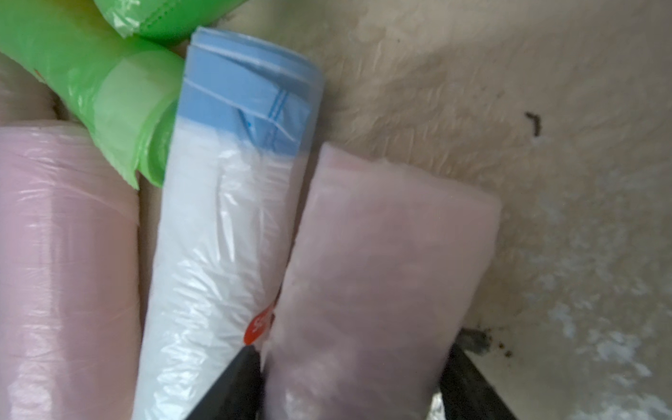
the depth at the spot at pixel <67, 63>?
It's roughly 12.7 centimetres from the lens.
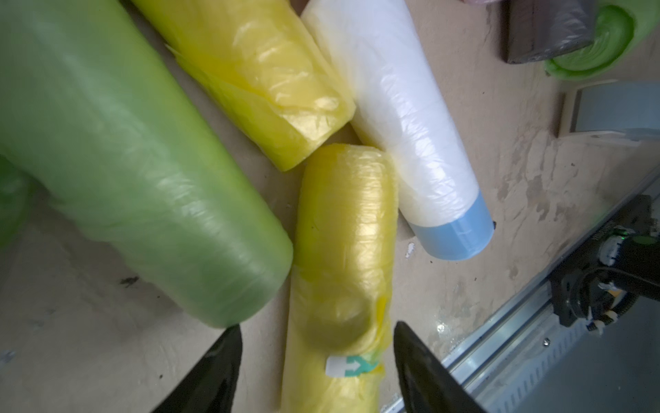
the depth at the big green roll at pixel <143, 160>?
It's roughly 6.4 centimetres from the lens.
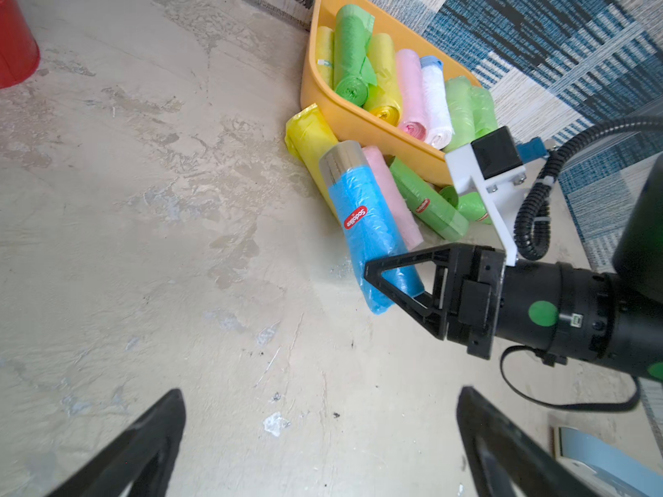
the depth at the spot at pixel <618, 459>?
It's roughly 36.4 centimetres from the lens.
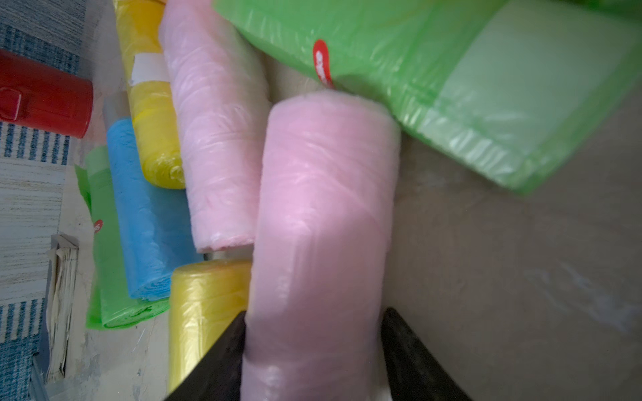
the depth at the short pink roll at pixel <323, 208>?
It's roughly 7.7 centimetres from the lens.
